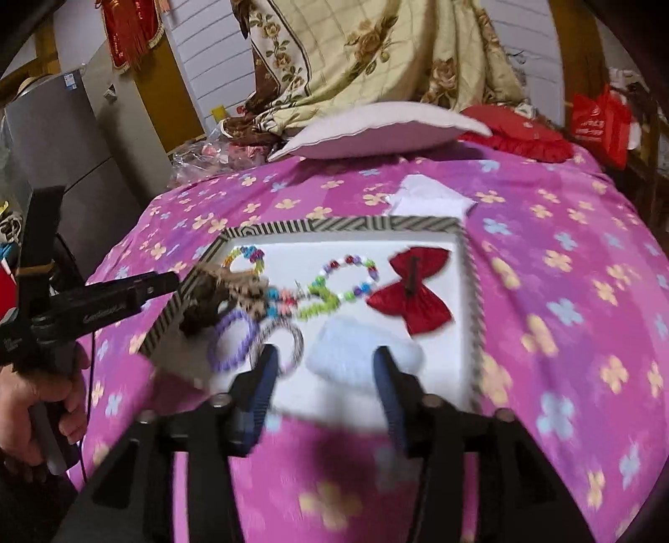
Pixel <445, 313> is how far from the camera? 207 millimetres
Please report the distance between the lens and pixel <130, 241>. 608 millimetres
Could you tell me how far apart pixel <237, 206> and pixel <144, 348> really are? 349 millimetres
So which is further, pixel <237, 206> or pixel <323, 357>? pixel <237, 206>
For this image, determine the depth of pixel <186, 262>. 414 millimetres
